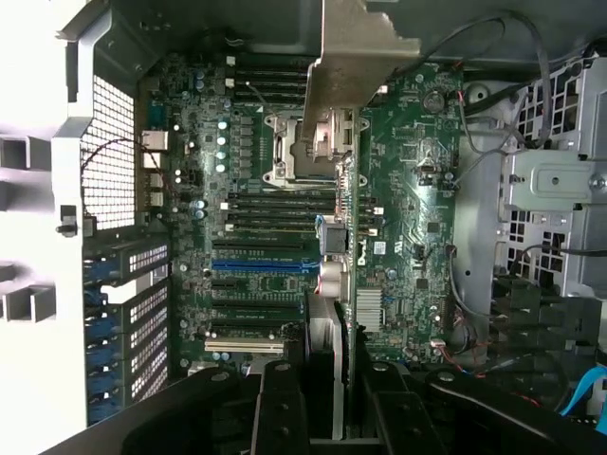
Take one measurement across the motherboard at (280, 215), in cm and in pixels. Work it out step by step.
Actual span ≈ 30.3 cm
Edges: (150, 213), (453, 218)
Span in pixels = √((453 − 150)² + (218 − 213)²) = 303 px
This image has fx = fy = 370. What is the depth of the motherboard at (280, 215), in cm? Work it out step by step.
Distance = focal length × actual span ÷ span in pixels = 370 × 30.3 ÷ 303 = 37.0 cm
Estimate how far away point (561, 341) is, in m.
0.31
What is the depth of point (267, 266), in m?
0.38
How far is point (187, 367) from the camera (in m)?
0.39
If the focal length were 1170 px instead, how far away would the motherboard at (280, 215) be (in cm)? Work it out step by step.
Distance = focal length × actual span ÷ span in pixels = 1170 × 30.3 ÷ 303 = 117.0 cm
